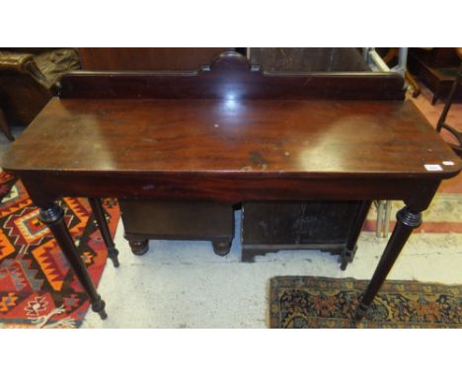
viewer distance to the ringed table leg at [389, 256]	171 cm
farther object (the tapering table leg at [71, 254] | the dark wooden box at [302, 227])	the dark wooden box
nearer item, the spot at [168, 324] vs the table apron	the table apron
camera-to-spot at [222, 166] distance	146 cm
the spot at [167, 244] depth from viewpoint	244 cm
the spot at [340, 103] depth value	174 cm
